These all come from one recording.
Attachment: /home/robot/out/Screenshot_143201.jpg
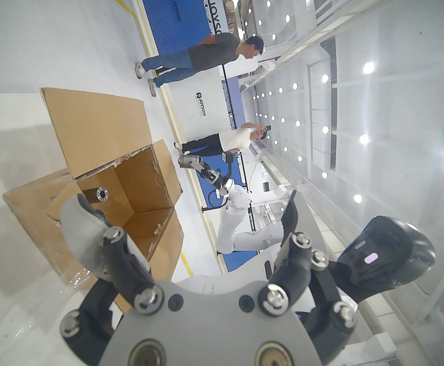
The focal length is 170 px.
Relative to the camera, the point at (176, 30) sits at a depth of 2.40 m.
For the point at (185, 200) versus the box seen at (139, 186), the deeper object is the point at (185, 200).
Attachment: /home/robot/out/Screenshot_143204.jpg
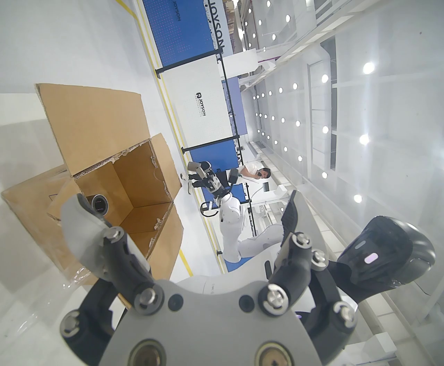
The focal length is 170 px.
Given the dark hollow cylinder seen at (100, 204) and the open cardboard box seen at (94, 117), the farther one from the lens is the dark hollow cylinder.
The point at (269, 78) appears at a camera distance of 7.74 m.
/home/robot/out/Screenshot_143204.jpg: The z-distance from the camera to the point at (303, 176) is 7.46 m.
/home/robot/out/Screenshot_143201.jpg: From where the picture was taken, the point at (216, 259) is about 4.09 m away.
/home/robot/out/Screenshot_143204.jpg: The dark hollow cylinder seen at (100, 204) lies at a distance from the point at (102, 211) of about 0.02 m.
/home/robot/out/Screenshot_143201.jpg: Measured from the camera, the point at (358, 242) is 0.49 m away.
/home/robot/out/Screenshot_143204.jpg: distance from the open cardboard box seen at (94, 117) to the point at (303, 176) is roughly 8.39 m
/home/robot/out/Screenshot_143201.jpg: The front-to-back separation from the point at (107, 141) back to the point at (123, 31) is 1.60 m.
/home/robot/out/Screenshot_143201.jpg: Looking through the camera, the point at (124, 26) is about 1.92 m away.
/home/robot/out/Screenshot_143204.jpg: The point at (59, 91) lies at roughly 0.20 m from the camera.
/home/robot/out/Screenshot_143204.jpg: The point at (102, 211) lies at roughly 0.38 m from the camera.
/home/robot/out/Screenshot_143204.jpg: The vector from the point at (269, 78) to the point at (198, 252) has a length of 8.42 m.
